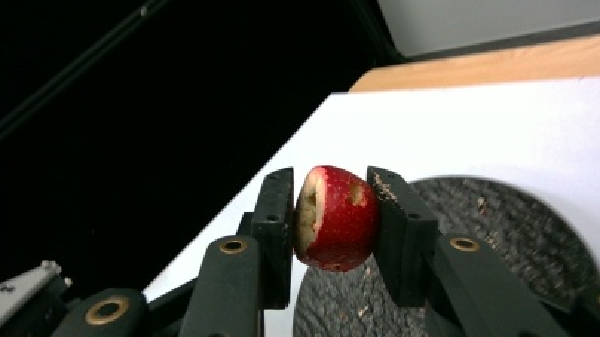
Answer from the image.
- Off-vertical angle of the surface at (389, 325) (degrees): 90
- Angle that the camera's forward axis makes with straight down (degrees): 64
